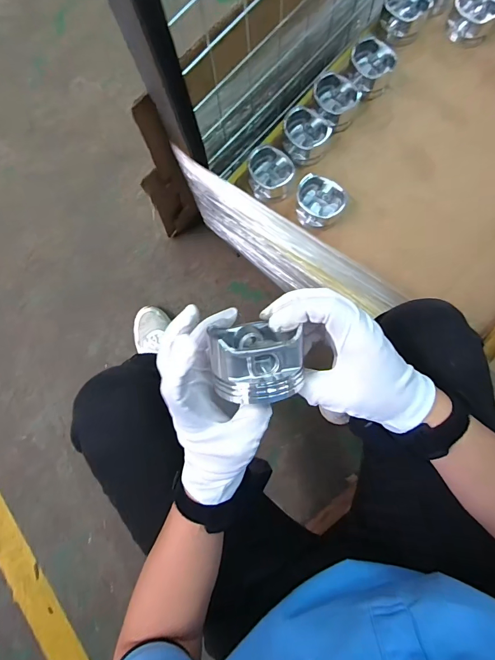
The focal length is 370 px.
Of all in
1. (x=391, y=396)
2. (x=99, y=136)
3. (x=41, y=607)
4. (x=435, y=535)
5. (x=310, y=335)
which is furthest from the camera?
(x=99, y=136)

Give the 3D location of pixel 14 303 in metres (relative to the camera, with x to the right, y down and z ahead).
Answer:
(-0.574, -0.066, 0.907)

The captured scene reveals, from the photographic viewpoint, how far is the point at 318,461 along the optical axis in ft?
2.522

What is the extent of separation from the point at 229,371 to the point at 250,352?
0.022m

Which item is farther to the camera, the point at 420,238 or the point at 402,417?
the point at 420,238

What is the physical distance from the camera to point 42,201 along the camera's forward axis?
0.975 metres

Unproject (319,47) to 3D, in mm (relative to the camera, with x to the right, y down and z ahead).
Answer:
(116, -456, 595)

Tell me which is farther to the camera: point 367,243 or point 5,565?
point 5,565

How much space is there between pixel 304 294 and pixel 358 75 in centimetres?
51.1

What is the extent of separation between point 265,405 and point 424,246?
0.453 metres

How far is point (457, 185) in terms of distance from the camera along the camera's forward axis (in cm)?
60.0

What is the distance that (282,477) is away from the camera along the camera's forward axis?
847mm

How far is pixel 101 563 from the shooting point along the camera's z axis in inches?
31.61

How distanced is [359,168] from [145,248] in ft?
1.708

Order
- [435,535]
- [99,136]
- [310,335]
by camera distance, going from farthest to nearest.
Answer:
1. [99,136]
2. [435,535]
3. [310,335]

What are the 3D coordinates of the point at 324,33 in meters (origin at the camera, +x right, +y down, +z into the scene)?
(0.120, -0.463, 0.574)

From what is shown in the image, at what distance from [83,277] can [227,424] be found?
739 mm

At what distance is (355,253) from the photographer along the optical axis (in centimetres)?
62.0

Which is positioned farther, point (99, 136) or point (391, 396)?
point (99, 136)

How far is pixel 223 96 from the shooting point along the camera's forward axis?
0.499 m

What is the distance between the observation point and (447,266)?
23.34 inches

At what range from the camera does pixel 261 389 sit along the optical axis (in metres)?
0.296

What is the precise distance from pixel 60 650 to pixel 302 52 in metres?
1.222
